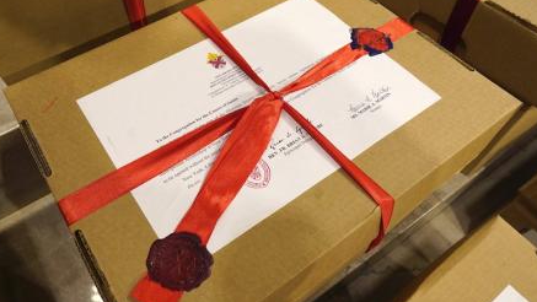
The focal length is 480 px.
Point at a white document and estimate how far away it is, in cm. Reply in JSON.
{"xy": [229, 90], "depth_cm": 45.3}
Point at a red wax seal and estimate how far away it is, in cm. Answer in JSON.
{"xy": [178, 262], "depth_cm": 36.6}
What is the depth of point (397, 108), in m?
0.448
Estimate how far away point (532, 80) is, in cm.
52.5
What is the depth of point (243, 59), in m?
0.470
